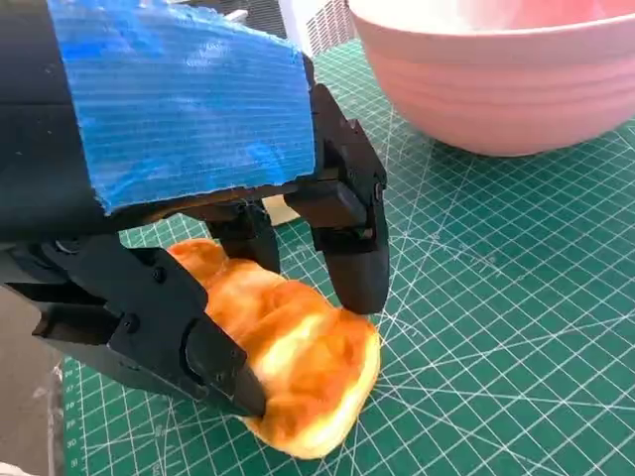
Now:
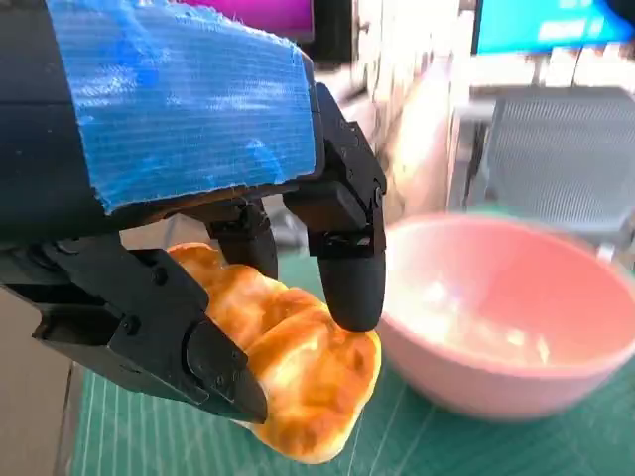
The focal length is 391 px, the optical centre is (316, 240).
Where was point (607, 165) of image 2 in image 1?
out of view
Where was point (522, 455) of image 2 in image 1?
[587, 188]
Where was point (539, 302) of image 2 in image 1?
[592, 18]
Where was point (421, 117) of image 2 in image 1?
out of view
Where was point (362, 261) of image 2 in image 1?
moved
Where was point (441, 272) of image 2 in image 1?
[455, 21]
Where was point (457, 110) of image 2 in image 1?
out of view
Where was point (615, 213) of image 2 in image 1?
out of view
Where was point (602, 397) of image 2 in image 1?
out of view
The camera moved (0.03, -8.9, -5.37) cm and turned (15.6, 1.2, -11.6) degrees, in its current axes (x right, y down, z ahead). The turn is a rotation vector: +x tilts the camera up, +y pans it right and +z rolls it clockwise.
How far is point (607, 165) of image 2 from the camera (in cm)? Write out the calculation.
In image 1: out of view, so can't triangulate
Depth ≈ 97.1 cm
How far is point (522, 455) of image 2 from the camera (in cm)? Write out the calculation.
In image 1: (587, 188)
Lens distortion: small
With the camera's turn undone = (587, 188) rotated by (-15.6, -1.2, 11.6) degrees = (574, 350)
Shift in y = 350 - 455 = -105 px
Pixels from centre = 350 - 240 = 110 px
Depth = (focal length * move down - pixels from centre * move ahead) / shift = (391 * (-8.9) - 110 * (-5.37)) / (-105) = (-3479.9 - (-590.7)) / (-105) = -2889.2 / (-105) = 27.5 cm
